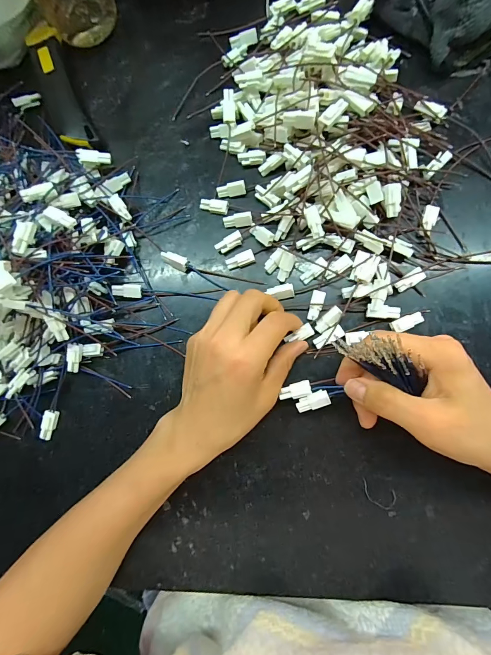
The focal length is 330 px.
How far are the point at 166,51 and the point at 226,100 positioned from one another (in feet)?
0.339

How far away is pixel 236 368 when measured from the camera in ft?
0.706

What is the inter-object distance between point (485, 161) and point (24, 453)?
1.556ft

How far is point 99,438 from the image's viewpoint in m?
0.287

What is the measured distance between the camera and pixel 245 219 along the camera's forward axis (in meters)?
0.288

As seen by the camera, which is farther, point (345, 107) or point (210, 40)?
point (210, 40)

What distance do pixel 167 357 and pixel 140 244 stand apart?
108 mm

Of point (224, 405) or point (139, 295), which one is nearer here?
point (224, 405)

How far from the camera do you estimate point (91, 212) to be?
0.955 ft

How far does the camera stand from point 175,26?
0.328 metres

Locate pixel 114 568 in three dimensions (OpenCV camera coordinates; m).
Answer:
(-0.101, 0.187, 0.255)

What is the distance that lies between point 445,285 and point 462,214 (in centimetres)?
6.2

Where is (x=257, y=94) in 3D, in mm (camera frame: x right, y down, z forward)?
(11, -210, 297)

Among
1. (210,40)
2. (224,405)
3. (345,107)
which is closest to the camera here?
(224,405)

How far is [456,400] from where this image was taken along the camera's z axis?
19.3 centimetres

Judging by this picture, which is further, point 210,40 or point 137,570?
point 210,40

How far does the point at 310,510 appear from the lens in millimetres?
263

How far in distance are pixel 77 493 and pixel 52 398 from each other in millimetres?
85

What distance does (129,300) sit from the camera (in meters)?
0.293

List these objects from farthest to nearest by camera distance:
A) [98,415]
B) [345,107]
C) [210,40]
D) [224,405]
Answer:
[210,40], [98,415], [345,107], [224,405]

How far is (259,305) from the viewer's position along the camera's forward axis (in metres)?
0.246

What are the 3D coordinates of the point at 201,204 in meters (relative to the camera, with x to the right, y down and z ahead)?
(-0.039, -0.111, 0.296)

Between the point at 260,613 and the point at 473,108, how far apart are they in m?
0.437
